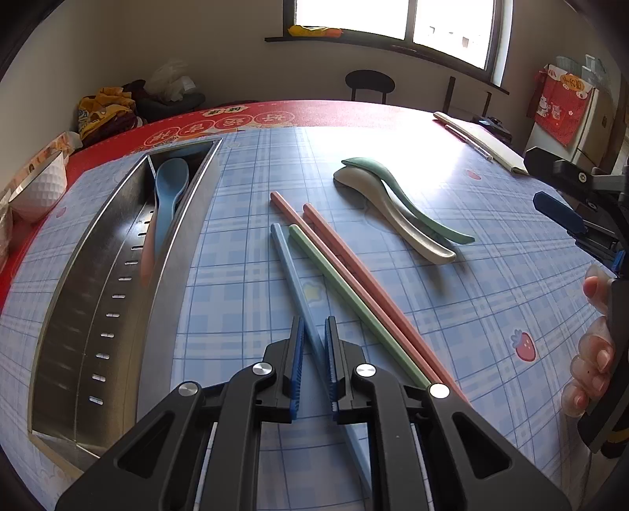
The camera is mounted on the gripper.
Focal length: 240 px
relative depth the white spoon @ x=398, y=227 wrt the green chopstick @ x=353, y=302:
44 mm
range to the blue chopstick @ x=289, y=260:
159 mm
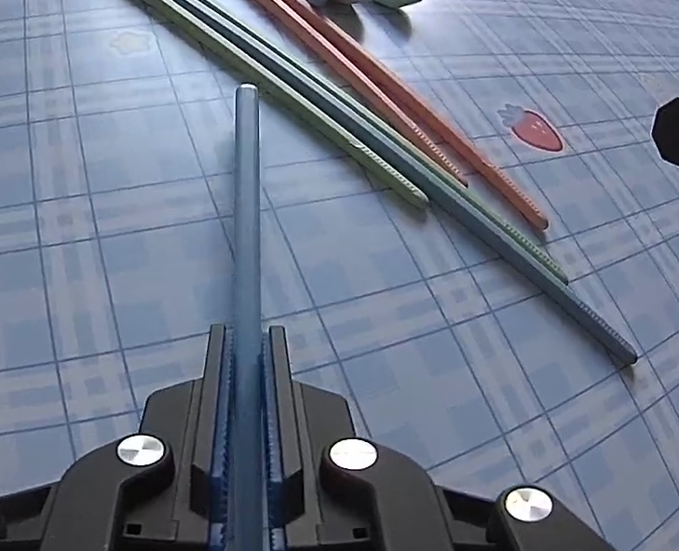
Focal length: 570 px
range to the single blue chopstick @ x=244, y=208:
154 mm
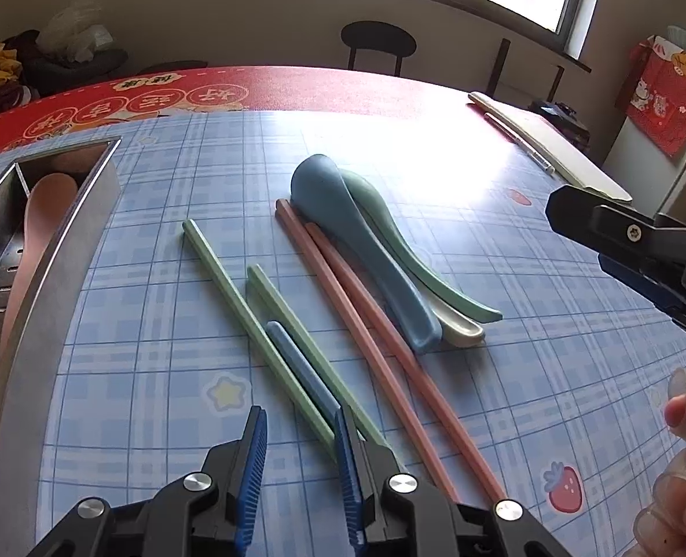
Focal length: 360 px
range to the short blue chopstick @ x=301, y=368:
141 mm
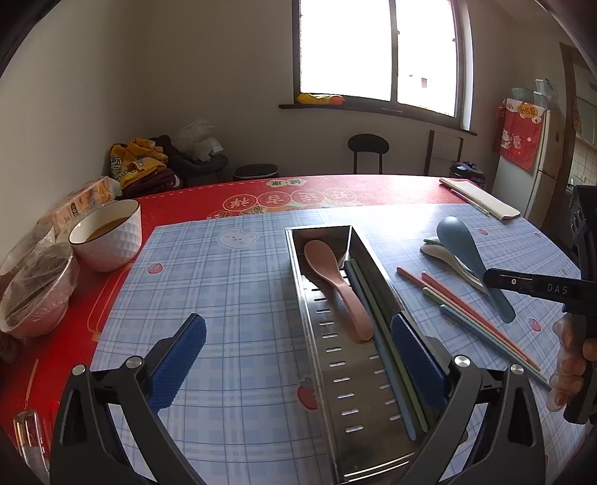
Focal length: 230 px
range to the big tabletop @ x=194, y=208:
454 mm
